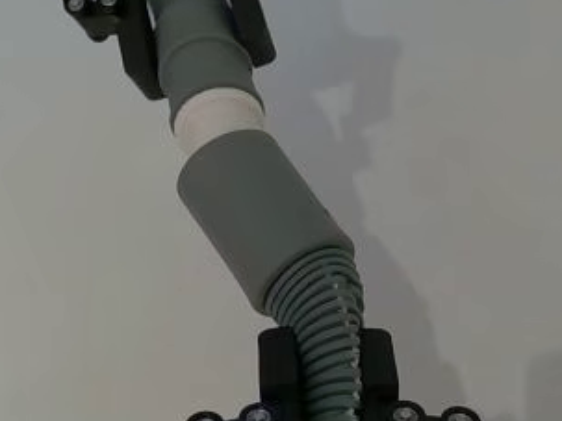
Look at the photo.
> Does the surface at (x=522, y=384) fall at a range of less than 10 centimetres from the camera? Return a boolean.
False
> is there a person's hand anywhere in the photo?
no, no hand in view
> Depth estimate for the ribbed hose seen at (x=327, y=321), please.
From the viewpoint of this photo, the ribbed hose seen at (x=327, y=321) is 16.8 centimetres away.
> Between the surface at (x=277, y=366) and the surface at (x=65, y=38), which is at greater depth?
Of the pair the surface at (x=277, y=366) and the surface at (x=65, y=38), the one farther out is the surface at (x=65, y=38).
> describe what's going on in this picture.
black gripper fingers at the bottom are around a ribbed hose with a smooth grey cuff on its end. the cuff meets a pale connector on a grey tube piece, which sits between another pair of black fingers at the top. the background is a plain, pale surface with some soft shadows.
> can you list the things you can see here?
a ribbed grey-green hose with a smooth grey cuff, a pale connector, a grey tube piece, and black gripper fingers at the top and bottom.
